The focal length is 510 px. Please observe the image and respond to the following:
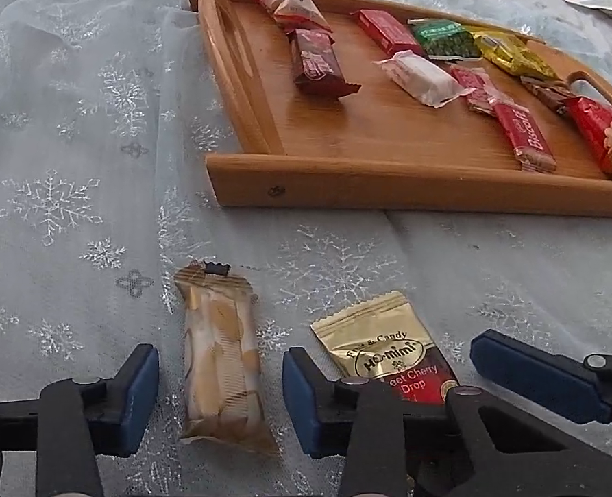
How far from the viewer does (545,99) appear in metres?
0.388

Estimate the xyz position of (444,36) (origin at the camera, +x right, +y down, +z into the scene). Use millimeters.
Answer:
(119, -171, 387)

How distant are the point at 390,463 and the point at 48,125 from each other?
0.777ft

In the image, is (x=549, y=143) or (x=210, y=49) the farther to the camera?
(x=549, y=143)

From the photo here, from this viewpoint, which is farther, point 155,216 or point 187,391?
point 155,216

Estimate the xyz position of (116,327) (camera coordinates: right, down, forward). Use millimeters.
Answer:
(-65, 28, 169)

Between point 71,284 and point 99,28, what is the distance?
22.7 cm

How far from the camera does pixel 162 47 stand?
1.000 feet

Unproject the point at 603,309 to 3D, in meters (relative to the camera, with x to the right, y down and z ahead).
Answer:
(0.160, 0.033, 0.238)

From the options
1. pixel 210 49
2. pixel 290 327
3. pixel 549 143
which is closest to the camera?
pixel 290 327

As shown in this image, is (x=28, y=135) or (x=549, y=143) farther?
(x=549, y=143)

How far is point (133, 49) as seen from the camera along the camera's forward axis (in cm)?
30.2

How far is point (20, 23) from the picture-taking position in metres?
0.275

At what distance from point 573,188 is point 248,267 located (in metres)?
0.199

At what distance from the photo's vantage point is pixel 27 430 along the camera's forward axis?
84 millimetres

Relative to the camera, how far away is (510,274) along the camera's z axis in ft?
0.781

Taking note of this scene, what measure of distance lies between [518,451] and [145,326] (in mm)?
131

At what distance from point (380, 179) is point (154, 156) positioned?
10.7cm

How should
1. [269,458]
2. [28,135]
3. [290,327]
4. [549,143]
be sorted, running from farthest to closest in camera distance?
[549,143] > [28,135] > [290,327] > [269,458]

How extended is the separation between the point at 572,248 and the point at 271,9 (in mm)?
272

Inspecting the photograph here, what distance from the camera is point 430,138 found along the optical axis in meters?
0.299

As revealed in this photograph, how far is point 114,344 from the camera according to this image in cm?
16.4

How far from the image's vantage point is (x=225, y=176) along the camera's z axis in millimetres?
212
